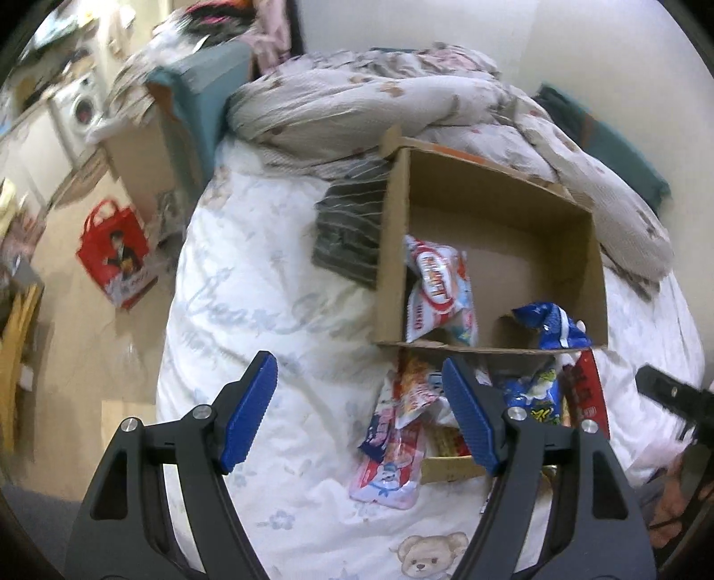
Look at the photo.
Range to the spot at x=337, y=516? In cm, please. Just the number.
18.1
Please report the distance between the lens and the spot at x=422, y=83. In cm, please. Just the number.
39.6
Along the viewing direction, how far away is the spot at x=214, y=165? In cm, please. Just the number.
43.4
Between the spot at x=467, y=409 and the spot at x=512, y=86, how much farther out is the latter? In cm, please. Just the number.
60.1
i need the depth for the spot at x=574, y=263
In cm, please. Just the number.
29.8
